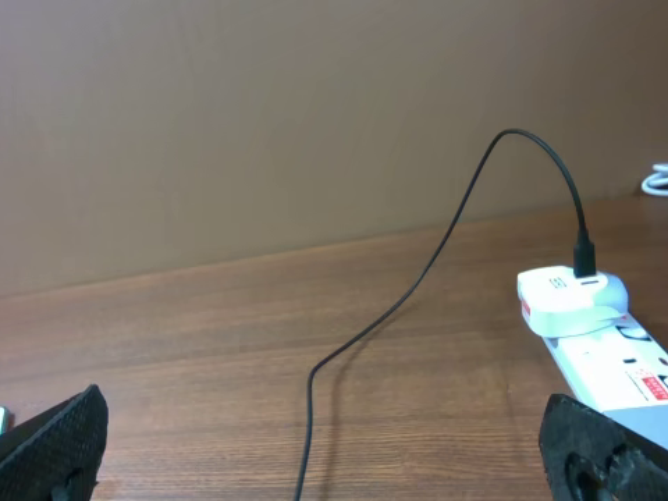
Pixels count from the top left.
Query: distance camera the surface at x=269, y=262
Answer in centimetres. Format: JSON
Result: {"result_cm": 62.9}
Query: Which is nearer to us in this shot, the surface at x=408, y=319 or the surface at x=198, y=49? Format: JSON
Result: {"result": "surface at x=408, y=319"}
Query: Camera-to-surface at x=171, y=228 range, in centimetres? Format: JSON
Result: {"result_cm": 66.1}
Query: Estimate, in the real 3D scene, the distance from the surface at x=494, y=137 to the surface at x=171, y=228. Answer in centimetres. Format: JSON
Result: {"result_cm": 46.2}
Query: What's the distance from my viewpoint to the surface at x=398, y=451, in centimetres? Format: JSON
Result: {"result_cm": 30.6}
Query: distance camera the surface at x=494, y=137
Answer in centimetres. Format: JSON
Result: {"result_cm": 56.0}
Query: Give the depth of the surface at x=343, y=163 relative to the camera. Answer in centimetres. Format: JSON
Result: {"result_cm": 59.4}
